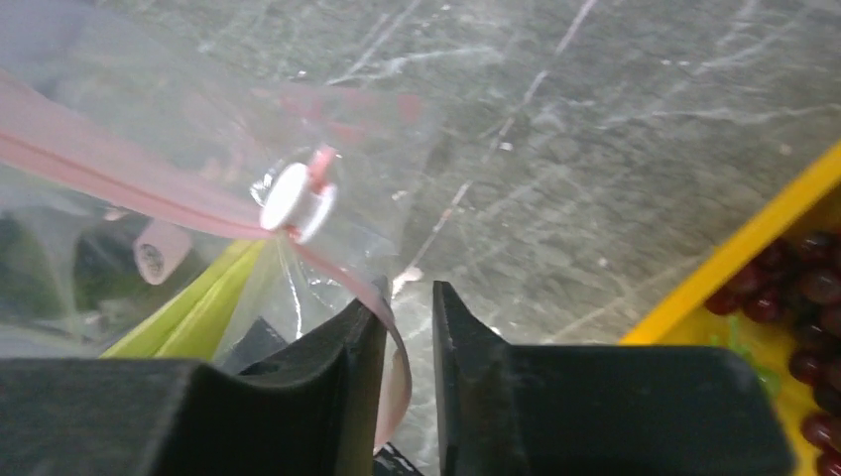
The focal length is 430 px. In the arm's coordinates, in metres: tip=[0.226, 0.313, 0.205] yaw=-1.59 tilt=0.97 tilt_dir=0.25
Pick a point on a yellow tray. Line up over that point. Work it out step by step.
Yellow tray: pixel (804, 210)
Spot straight below the gripper: (514, 272)
Error right in the image ≈ 0.169 m
Error up in the image ≈ 0.038 m
Image right, in the arm's axes = (cos(yaw), sin(yaw)) = (cos(-1.59), sin(-1.59)) = (-0.019, -1.000)
Image up, in the arm's axes = (-sin(yaw), cos(yaw)) = (1.000, -0.019)
Move = error right · image right + error up · image up = 0.169 · (-0.019, -1.000) + 0.038 · (1.000, -0.019) = (0.035, -0.170) m
Goal = tip + move = (0.226, 0.313) + (0.035, -0.170) = (0.261, 0.143) m
Distance to move = √(0.035² + (-0.170)²) = 0.174 m
Lined up before the move (within 0.02 m)? 0.174 ≥ 0.02, so no
